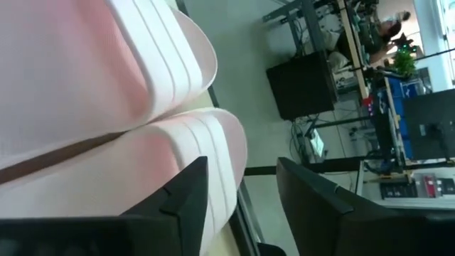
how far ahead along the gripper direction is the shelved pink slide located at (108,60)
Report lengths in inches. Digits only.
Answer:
2.6
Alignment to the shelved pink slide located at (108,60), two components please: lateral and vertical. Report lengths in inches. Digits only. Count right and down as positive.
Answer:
[-3.5, -1.7]
